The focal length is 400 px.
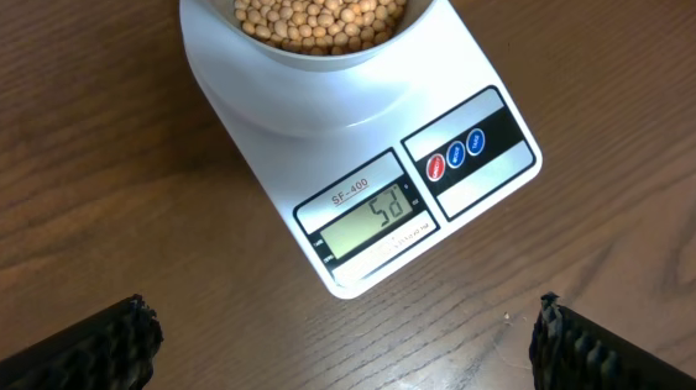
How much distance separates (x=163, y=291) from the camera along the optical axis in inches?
9.11

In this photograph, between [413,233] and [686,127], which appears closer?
[413,233]

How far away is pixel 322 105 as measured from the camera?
20.8cm

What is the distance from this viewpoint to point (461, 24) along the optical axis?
0.776ft

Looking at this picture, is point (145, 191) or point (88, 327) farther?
point (145, 191)

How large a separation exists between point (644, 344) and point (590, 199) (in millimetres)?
96

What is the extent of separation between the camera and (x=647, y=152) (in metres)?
0.262

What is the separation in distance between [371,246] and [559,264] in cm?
12.3

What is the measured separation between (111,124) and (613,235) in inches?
12.56

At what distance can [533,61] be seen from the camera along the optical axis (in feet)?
0.858

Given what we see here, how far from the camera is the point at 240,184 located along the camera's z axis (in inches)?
9.45

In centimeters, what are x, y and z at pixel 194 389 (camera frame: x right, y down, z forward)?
(-8.7, 11.0, 22.8)

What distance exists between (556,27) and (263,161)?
213mm

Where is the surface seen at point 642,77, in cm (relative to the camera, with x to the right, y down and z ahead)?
(19.9, -8.0, 26.7)

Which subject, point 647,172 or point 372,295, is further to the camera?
point 647,172

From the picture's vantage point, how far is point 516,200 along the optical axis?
9.93 inches

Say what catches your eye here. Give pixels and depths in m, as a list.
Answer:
- display (373,220): 0.227 m
- scale (357,110): 0.214 m
- wooden tabletop (73,148): 0.234 m

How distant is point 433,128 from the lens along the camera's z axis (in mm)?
231
